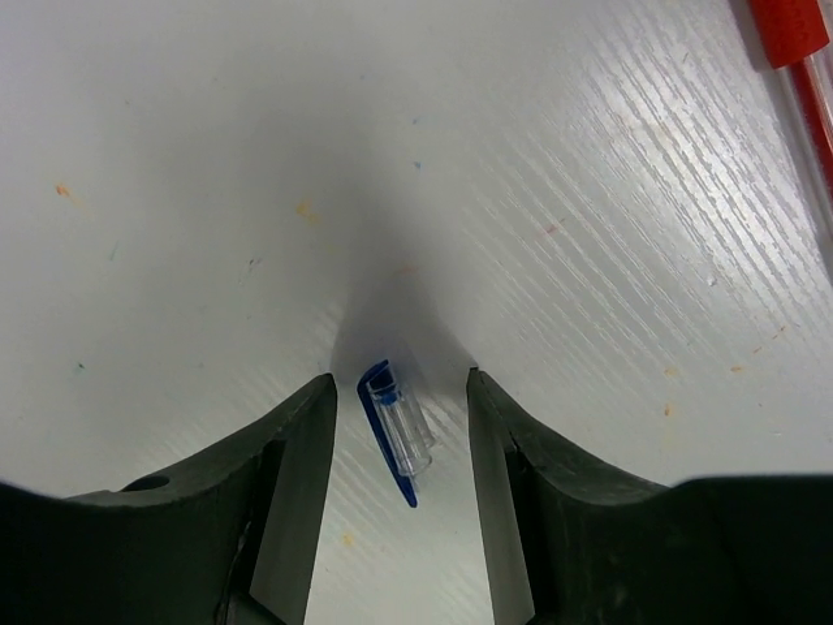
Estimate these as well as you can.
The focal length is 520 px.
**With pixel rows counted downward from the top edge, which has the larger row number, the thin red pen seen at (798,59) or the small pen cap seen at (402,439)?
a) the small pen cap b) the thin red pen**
a

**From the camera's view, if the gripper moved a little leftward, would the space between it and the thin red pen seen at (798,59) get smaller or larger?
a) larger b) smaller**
a

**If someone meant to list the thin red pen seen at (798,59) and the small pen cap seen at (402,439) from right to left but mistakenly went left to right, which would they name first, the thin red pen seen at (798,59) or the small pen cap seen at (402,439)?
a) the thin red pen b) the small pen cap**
b

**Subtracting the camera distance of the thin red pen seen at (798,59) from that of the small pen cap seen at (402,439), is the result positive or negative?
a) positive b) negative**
a

